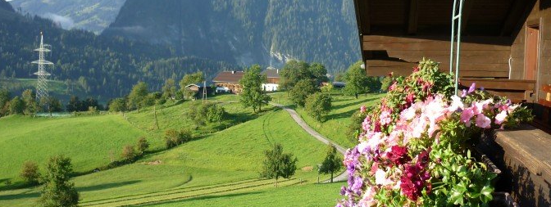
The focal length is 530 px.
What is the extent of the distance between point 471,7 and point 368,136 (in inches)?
126

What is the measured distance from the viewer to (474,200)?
88.7 inches

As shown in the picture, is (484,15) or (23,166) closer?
(484,15)

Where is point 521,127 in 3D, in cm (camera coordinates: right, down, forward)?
(136, 13, 295)

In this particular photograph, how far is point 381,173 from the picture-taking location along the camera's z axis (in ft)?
8.71

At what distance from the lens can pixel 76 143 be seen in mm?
76968

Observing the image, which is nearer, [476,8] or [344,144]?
[476,8]

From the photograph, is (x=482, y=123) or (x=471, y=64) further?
(x=471, y=64)

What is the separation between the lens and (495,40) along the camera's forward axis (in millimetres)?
6671

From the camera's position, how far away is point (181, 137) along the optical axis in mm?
74616

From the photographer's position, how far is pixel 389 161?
9.01ft

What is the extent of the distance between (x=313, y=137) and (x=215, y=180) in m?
17.1

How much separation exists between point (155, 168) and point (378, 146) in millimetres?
62782

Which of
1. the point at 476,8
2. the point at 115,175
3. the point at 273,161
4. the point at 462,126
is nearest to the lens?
the point at 462,126

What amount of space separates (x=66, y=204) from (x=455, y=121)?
134 feet

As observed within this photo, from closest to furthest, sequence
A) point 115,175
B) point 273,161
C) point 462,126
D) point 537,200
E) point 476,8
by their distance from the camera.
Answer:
1. point 537,200
2. point 462,126
3. point 476,8
4. point 273,161
5. point 115,175

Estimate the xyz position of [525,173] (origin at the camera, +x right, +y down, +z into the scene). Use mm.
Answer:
(1099, 306, 2329)

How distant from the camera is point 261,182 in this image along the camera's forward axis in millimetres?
48765

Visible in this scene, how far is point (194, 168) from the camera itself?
2437 inches

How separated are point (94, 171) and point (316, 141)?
2762cm

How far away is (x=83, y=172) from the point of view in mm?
64983

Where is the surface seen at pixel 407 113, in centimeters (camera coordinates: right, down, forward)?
(75, 6, 300)

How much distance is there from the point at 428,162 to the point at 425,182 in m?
0.18
